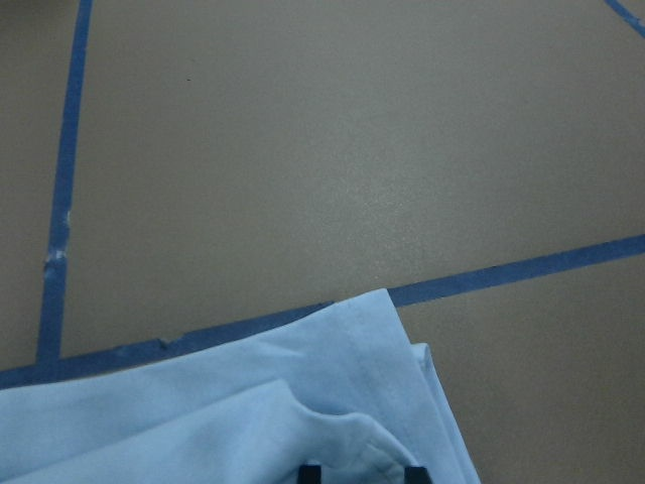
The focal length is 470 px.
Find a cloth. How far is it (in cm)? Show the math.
Position in the image: (344, 365)
Edges: (32, 386), (439, 386)
Size in pixels = 439 − 32 = 407 px
Real size ≈ 16.3 cm
Distance from the camera = focal length × real size ÷ size in pixels = 470 × 16.3 ÷ 407 = 18.8 cm
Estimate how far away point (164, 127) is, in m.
0.285
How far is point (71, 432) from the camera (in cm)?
17.9
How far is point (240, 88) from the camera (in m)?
0.306
